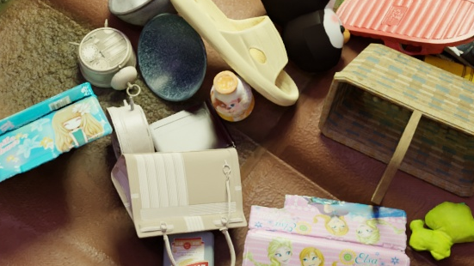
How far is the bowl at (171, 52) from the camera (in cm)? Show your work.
Endpoints: (170, 13), (170, 102)
Real size ≈ 14.0 cm
Apparent size = 102 - 13 = 89 px
Focal length ≈ 790 px
Depth = focal length × real size / apparent size = 790 × 14.0 / 89 = 124.3 cm
